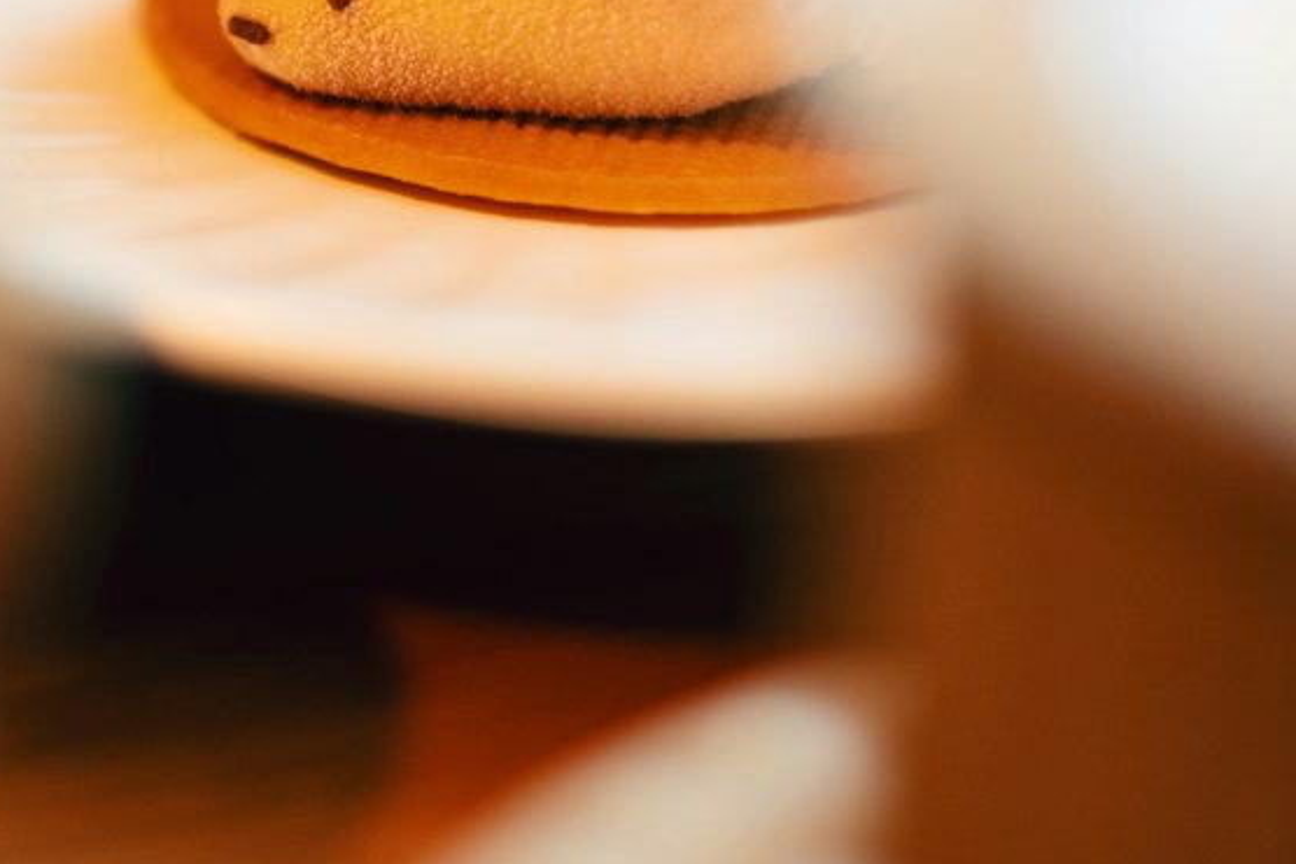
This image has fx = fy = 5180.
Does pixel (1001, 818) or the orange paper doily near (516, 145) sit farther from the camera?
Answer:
The orange paper doily near (516, 145), it's more distant.
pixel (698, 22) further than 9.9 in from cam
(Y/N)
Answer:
Y
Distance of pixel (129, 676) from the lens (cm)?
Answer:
32.4 cm or so.
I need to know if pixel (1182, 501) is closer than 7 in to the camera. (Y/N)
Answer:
N
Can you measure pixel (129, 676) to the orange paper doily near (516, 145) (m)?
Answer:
About 0.079 m apart.
